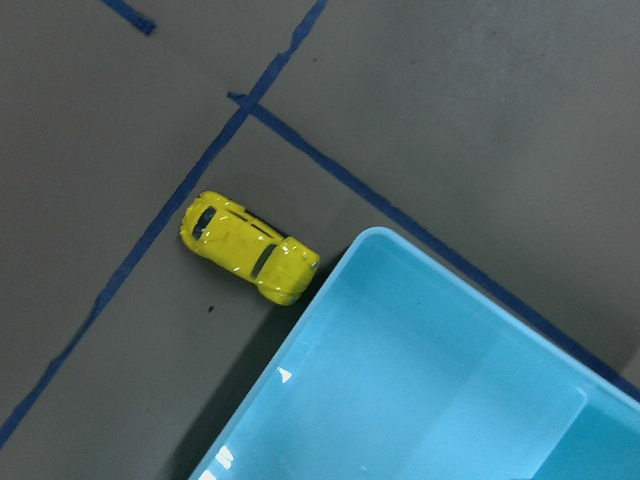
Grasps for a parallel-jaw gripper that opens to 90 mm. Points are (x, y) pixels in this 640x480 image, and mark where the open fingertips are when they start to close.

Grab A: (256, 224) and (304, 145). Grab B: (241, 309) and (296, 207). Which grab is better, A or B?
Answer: B

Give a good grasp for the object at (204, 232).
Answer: [[226, 281], [273, 209]]

